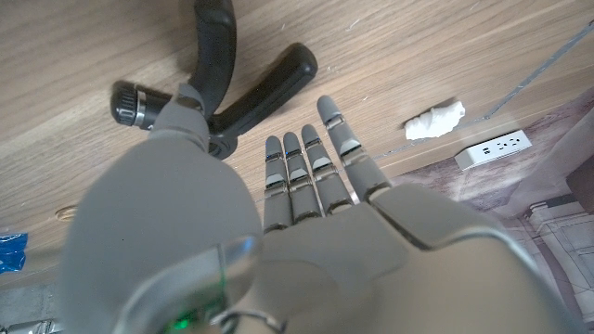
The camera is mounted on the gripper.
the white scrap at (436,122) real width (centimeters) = 3
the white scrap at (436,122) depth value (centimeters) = 28
